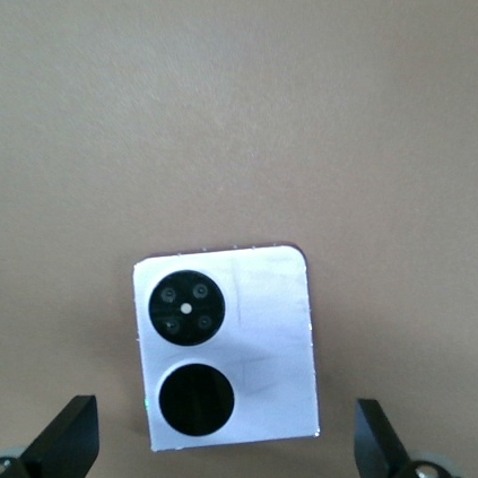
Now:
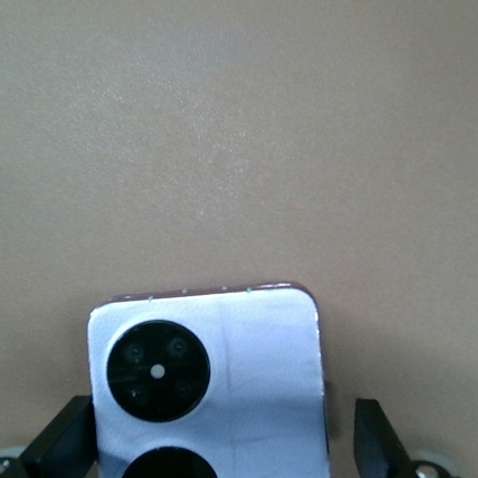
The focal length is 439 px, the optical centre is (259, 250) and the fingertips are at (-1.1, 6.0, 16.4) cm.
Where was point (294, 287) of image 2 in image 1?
[288, 245]
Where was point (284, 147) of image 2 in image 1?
[286, 137]
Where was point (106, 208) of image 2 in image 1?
[147, 185]
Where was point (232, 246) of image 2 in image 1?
[245, 215]
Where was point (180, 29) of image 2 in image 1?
[203, 41]
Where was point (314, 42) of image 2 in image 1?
[311, 50]
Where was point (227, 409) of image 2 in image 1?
[238, 336]
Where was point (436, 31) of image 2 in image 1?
[412, 42]
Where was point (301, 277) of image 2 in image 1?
[298, 240]
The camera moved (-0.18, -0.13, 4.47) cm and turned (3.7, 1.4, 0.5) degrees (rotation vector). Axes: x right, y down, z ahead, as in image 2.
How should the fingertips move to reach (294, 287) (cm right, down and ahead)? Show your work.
Match in image 1: (288, 245)
Lens distortion: small, but there's too little parallax to triangulate reliably
Estimated depth ≈ 14.8 cm
Right of the camera = (x − centre x) × depth / focal length = (294 − 259) × 14.8 / 439 = 1.2 cm
Down from the camera = (y − centre y) × depth / focal length = (287 − 250) × 14.8 / 439 = 1.2 cm
Offset = (right, down, depth) − fingertips = (1.2, 1.2, 14.8) − (-1.1, 6.0, 16.4) = (2.3, -4.8, -1.6) cm
Would the fingertips close on that exact spot? no
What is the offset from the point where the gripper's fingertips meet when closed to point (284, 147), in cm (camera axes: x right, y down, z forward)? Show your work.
Match in image 1: (286, 137)
Lens distortion: small
With the camera's turn undone = (286, 137) rotated by (-3.7, -1.4, -0.5) degrees = (274, 167)
Disparity in y = 167 − 147 = 20 px
Pixels from centre = 167 − 250 = -83 px
Depth = (focal length × move down − pixels from centre × move ahead) / disparity = (439 × (-0.13) − (-83) × 4.47) / 20 = (-57.07 − (-371.01)) / 20 = 313.94 / 20 = 15.7 cm
Right of the camera = (x − centre x) × depth / focal length = (284 − 259) × 15.7 / 439 = 0.9 cm
Down from the camera = (y − centre y) × depth / focal length = (147 − 250) × 15.7 / 439 = -3.7 cm
Offset = (right, down, depth) − fingertips = (0.9, -3.7, 15.7) − (-1.1, 6.0, 16.4) = (2.0, -9.7, -0.7) cm
Would the fingertips close on that exact spot? no
